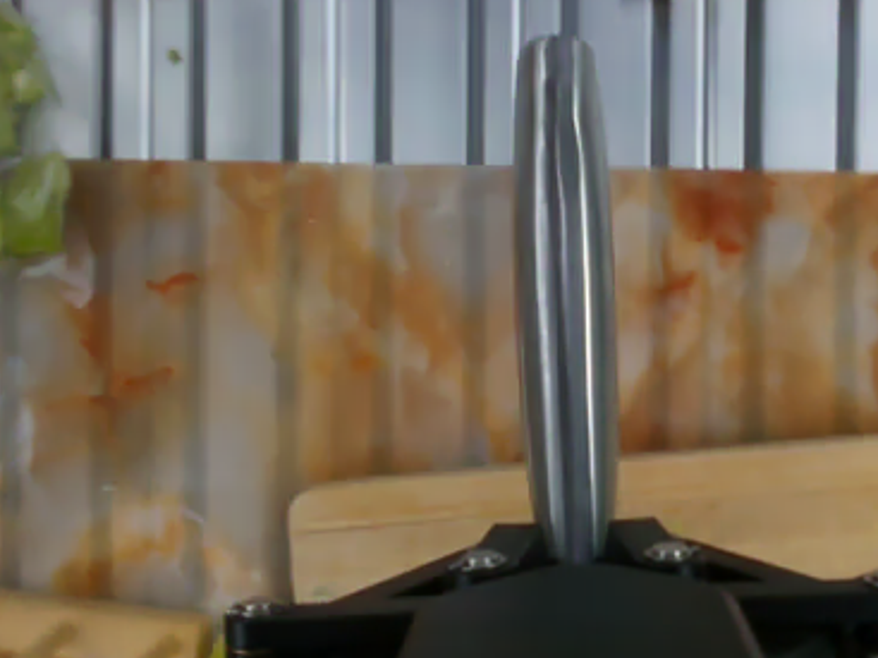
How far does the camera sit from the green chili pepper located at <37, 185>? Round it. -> I'd say 45 centimeters.
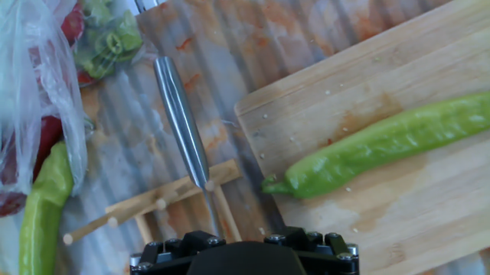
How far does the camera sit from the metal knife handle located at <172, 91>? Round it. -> I'd say 30 centimeters.
